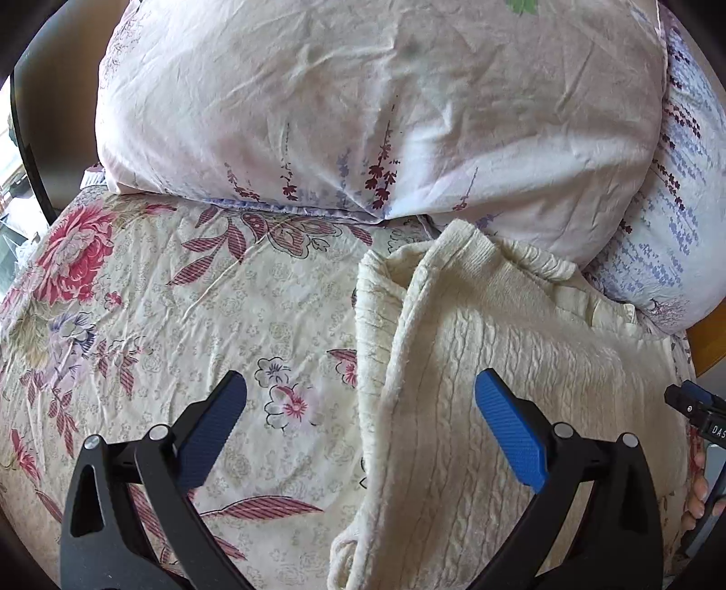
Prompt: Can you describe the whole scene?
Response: A cream cable-knit garment lies on a bed covered with a floral sheet, with flower-printed pillows behind it. Two black gripper fingers with blue pads reach in from the bottom, and part of a hand holding a dark device shows at the right edge.

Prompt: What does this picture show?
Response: It shows a gripper's view of a cream knitted garment on a floral-patterned bed with pillows.

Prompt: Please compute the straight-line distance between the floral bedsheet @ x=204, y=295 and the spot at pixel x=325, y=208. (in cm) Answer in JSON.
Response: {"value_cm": 10.9}

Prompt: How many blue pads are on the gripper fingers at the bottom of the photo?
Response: There are two blue pads.

